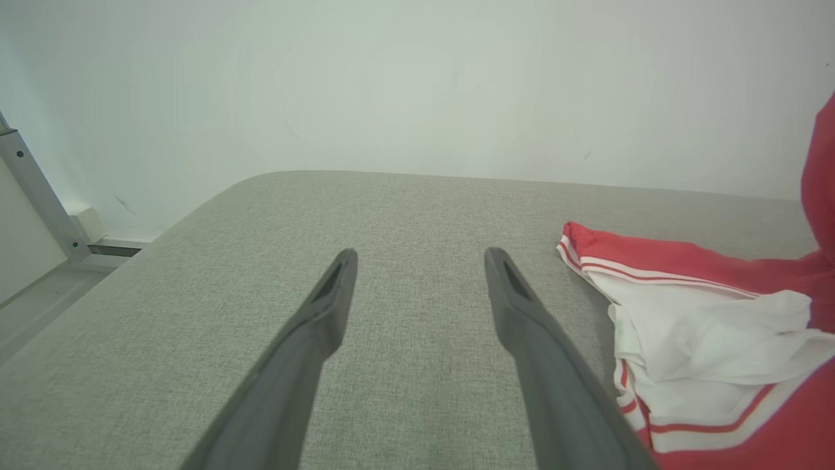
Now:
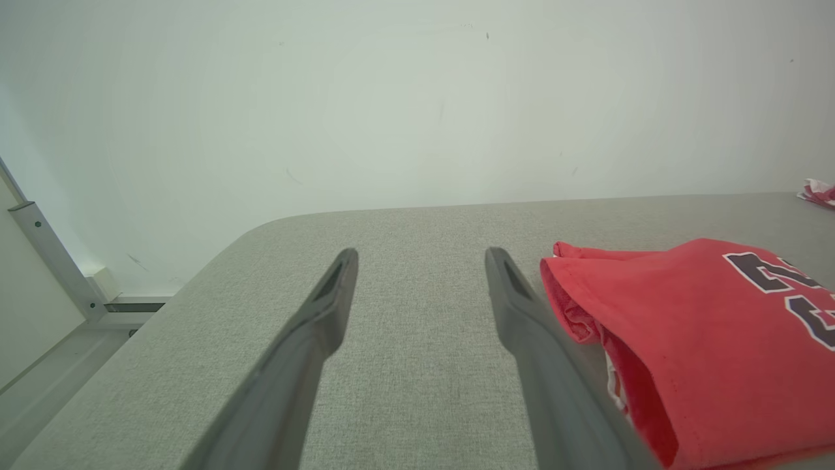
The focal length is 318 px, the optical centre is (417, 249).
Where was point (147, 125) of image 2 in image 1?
[140, 57]
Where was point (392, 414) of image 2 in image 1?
[376, 383]
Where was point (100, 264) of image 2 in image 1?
[86, 203]
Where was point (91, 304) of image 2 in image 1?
[74, 243]
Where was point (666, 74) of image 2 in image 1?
[698, 62]
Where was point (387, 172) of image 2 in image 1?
[393, 134]
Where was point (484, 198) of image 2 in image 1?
[491, 174]
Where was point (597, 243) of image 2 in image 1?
[609, 229]
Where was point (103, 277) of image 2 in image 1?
[88, 217]
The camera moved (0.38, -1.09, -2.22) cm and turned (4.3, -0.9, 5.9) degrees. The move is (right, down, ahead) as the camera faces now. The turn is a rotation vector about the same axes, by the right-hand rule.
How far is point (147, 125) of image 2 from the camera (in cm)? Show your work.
In image 1: (140, 57)
Lens distortion: too large to triangulate
Depth ≈ 62.8 cm
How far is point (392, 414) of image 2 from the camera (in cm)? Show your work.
In image 1: (376, 383)
Lens distortion: small
With the camera's turn undone = (376, 383) rotated by (-4.3, 0.9, -5.9) degrees = (395, 415)
Shift in x = 395 - 392 = 3 px, too small to triangulate
Depth ≈ 21.1 cm
